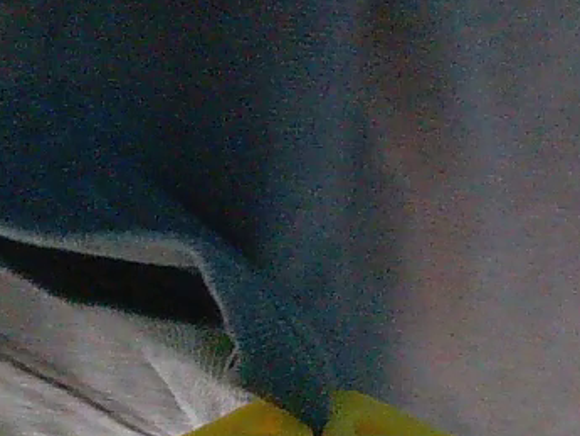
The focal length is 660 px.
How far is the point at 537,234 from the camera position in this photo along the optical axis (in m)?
0.151

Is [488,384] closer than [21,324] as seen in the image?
No

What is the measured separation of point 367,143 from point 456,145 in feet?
0.066

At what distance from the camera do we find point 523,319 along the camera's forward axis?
164mm

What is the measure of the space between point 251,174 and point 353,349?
54 millimetres

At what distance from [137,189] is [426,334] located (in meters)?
0.080

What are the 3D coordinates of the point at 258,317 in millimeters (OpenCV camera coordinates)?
(-5, 16, 104)

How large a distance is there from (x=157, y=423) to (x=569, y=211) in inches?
4.13

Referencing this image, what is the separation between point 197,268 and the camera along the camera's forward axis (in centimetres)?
12.2

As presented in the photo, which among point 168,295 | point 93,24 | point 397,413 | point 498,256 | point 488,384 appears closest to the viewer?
point 397,413

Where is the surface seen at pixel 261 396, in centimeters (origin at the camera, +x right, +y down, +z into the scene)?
(-0.4, 2.4, 9.1)

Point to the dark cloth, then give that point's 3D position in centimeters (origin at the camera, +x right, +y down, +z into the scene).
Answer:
(278, 342), at (-0.2, 1.9, 9.9)

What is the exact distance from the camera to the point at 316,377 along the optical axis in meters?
0.093

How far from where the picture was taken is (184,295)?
4.96 inches

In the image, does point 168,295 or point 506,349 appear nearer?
point 168,295

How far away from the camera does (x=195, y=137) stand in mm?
117

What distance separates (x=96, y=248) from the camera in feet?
0.380

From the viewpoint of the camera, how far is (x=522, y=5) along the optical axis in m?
0.121
